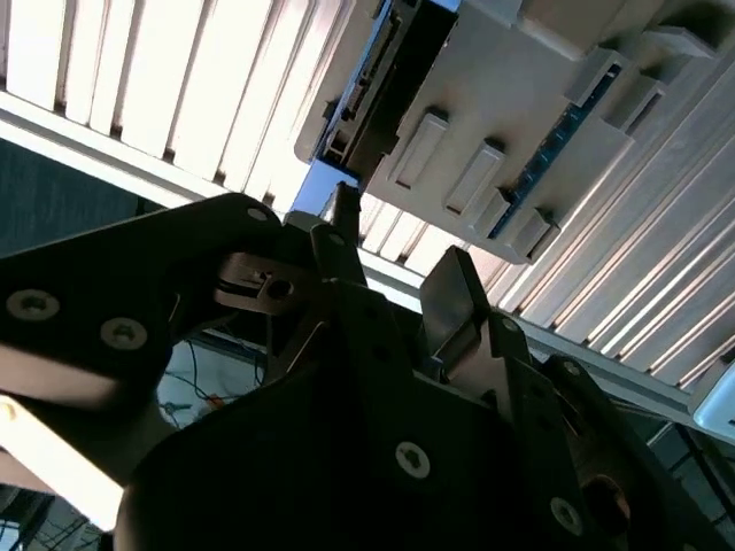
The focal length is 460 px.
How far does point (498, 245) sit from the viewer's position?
1.193 ft

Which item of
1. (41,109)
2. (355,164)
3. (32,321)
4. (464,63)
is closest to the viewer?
(32,321)

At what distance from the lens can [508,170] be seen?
1.085 ft

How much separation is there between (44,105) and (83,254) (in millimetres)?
324

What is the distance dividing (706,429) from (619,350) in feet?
0.374

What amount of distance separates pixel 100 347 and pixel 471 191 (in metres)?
0.300

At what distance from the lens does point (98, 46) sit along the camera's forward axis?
0.984ft

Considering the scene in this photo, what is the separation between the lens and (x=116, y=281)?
76 millimetres

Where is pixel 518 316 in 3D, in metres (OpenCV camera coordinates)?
(0.138, 0.039, 0.410)

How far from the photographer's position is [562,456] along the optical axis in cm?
7.8

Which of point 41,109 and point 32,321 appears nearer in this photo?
point 32,321

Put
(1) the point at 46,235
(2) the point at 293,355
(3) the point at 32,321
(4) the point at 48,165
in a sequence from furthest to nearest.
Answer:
(1) the point at 46,235 → (4) the point at 48,165 → (2) the point at 293,355 → (3) the point at 32,321

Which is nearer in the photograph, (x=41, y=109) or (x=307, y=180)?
(x=307, y=180)

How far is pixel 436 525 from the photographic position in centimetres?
6.1

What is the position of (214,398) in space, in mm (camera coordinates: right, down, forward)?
(-485, 403, 1447)

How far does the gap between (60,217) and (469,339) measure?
144.7cm

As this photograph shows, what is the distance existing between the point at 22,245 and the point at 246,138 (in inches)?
52.62

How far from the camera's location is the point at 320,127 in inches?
12.30

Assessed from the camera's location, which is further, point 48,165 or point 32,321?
point 48,165

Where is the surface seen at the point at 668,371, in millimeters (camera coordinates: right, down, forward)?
(296, 97, 440)

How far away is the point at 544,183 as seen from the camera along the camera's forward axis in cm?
33.6

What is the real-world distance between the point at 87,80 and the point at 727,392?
0.573 metres

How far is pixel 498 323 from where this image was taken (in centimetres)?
11.7
